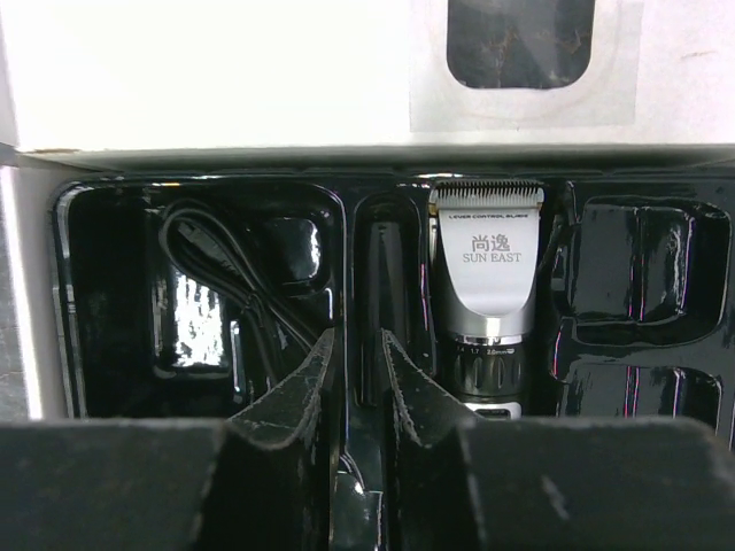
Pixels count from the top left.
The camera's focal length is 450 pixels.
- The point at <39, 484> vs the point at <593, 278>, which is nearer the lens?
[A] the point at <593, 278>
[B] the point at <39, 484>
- B
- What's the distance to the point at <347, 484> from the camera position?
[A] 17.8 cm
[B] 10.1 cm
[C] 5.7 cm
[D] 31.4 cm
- A
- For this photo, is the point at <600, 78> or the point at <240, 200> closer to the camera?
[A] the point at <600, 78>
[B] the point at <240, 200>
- A
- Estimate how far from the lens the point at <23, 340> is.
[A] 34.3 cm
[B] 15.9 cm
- B
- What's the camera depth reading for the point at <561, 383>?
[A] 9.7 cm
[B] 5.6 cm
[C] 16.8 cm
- C
